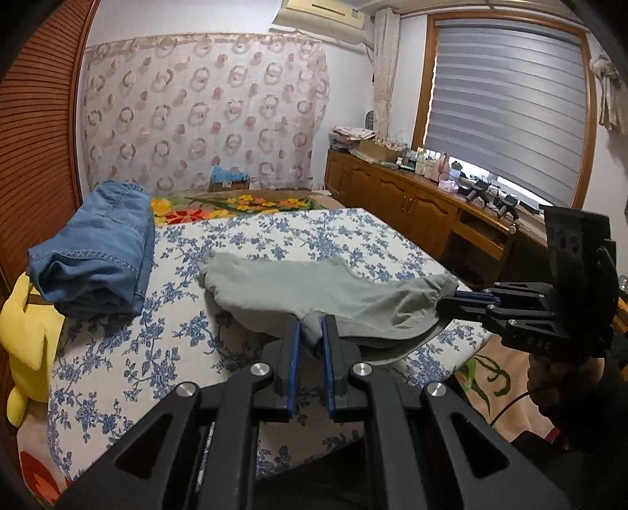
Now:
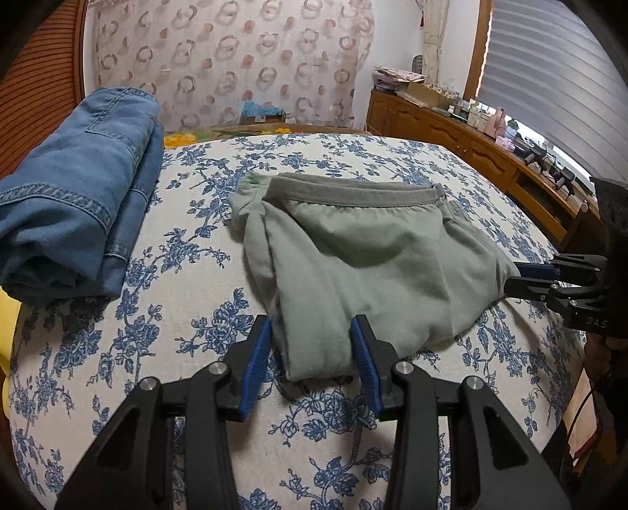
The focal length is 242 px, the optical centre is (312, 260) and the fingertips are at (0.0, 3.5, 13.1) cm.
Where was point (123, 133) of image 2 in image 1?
[135, 223]
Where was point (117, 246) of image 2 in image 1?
[139, 289]
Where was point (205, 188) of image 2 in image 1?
[183, 259]
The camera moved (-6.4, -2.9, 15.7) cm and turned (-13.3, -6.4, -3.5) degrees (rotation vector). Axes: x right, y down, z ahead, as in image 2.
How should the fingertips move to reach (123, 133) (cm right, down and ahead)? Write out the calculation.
In image 1: (135, 223)
Lens distortion: too large to triangulate
Depth by eye ≈ 13.9 cm
Right of the camera ≈ -16.6 cm
Down from the camera ≈ -11.1 cm
From the fingertips = (right, down, depth) - fingertips = (-16.6, -11.1, 13.9) - (0.0, 3.5, 13.1) = (-16.6, -14.6, 0.8) cm
Is that point where the fingertips would close? no
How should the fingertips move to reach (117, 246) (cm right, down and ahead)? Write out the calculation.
In image 1: (139, 289)
Lens distortion: too large to triangulate
Depth by eye ≈ 12.8 cm
Right of the camera ≈ -13.7 cm
Down from the camera ≈ -0.9 cm
From the fingertips = (right, down, depth) - fingertips = (-13.7, -0.9, 12.8) - (0.0, 3.5, 13.1) = (-13.7, -4.4, -0.3) cm
Is that point where the fingertips would close? no
